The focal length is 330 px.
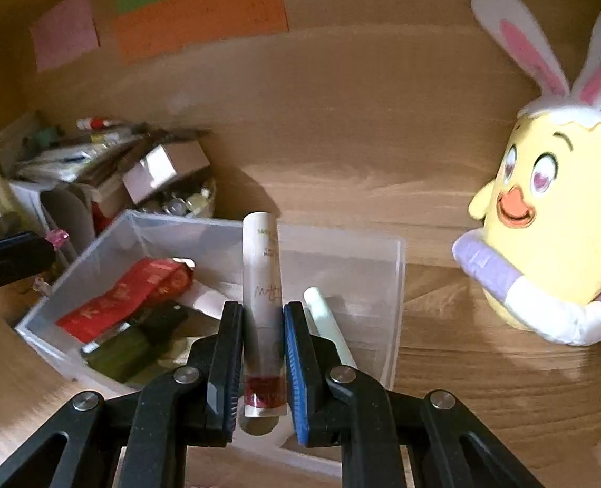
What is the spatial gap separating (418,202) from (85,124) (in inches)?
17.16

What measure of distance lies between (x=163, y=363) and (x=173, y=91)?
0.284m

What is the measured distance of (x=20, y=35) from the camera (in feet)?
0.917

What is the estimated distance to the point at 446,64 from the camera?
237mm

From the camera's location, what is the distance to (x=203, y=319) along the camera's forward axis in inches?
10.26

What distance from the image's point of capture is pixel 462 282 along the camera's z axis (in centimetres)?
28.1

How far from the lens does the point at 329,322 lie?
24.4cm

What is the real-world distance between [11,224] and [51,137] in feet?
0.726

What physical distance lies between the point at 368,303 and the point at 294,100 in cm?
20.3

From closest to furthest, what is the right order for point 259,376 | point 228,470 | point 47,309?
point 259,376
point 228,470
point 47,309

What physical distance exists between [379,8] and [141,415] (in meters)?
0.310

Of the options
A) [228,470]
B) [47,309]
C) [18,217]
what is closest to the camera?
[228,470]

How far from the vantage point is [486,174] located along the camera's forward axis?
0.291 meters

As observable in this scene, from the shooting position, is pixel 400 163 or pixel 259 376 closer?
pixel 259 376

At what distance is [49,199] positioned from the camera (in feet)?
0.847

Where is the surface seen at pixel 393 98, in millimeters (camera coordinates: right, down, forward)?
(89, -133, 274)

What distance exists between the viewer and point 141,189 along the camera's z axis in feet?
1.038

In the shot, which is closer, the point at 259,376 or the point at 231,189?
the point at 259,376

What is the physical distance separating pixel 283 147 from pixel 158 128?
0.523 feet

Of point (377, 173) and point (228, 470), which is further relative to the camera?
point (377, 173)

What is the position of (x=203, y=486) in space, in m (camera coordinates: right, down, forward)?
(-0.057, 0.161, 0.163)

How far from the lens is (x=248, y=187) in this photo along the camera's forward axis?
0.376 metres

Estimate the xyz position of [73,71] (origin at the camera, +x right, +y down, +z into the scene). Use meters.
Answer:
(-0.302, -0.237, 0.317)
